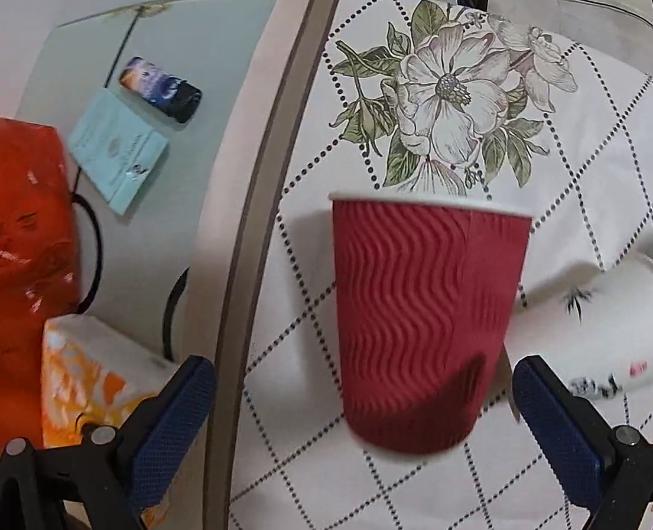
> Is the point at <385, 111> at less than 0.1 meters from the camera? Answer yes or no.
no
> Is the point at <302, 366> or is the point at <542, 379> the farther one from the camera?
the point at <302, 366>
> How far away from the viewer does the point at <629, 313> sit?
0.128 meters
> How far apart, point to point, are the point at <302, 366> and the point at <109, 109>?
0.230 meters
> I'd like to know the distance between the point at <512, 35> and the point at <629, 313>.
0.203 meters
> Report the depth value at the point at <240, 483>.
0.234 meters
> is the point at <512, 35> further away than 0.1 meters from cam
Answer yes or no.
yes
